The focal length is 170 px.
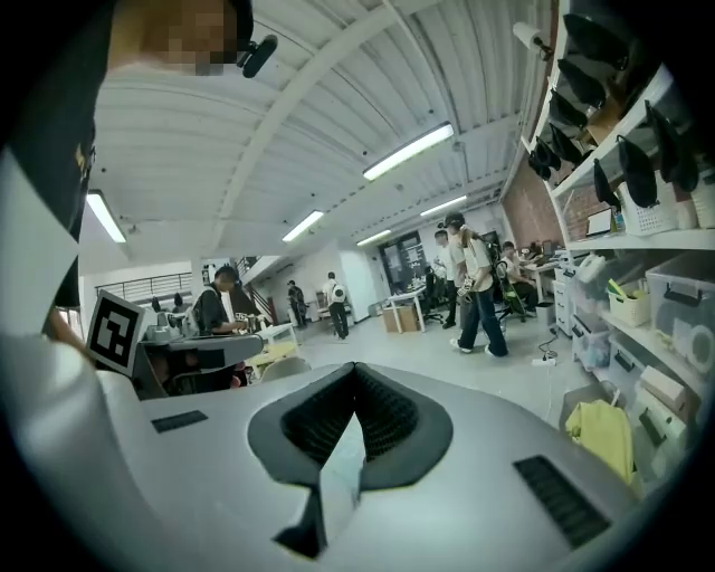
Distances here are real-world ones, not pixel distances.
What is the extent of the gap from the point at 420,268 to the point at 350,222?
7.738 ft

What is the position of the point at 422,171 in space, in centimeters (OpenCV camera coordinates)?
(119.4, -202.1, 266.3)

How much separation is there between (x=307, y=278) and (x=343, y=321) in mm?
2273

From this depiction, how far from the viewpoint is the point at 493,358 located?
4.729 ft

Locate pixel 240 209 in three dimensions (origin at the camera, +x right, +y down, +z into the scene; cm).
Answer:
(-198.0, -121.8, 238.8)

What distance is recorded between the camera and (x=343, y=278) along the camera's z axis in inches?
195.69

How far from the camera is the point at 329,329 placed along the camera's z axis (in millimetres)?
4861

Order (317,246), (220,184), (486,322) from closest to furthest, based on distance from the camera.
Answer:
(486,322) → (220,184) → (317,246)

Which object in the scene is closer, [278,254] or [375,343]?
[375,343]

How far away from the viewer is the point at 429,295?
121.04 inches

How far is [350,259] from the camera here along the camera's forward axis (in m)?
5.306

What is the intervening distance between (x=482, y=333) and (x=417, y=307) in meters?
1.150

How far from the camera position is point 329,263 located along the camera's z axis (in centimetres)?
516.3

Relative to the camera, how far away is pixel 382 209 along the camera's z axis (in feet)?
13.300

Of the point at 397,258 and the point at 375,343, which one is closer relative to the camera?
the point at 375,343

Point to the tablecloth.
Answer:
(343, 468)

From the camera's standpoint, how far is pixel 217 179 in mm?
1566

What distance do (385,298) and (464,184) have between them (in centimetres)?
422.5
